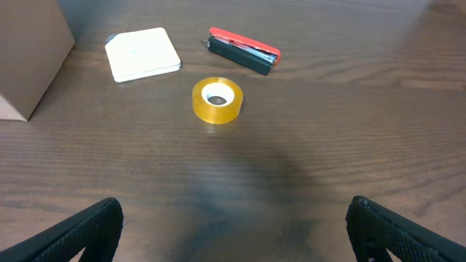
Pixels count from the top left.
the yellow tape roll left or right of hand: left
